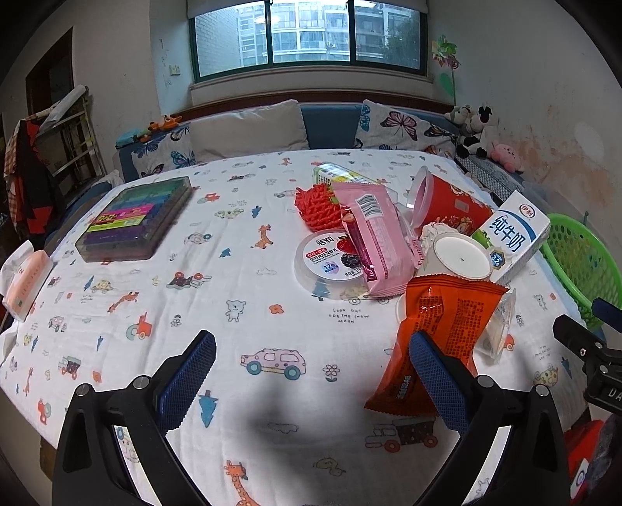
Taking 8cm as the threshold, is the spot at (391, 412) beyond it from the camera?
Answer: Yes
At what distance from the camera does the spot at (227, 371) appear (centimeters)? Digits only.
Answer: 18.0
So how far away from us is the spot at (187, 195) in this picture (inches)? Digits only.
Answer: 16.3
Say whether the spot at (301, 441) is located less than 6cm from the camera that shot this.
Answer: No
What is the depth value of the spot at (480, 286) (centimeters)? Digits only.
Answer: 13.4
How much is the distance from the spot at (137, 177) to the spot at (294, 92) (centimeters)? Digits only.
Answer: 111.9
